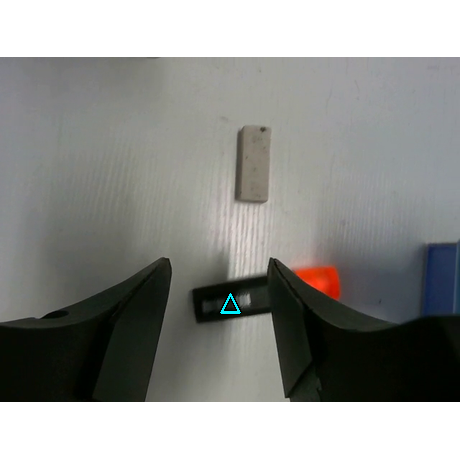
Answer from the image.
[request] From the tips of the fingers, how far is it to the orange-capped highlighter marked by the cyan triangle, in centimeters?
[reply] 5.1 centimeters.
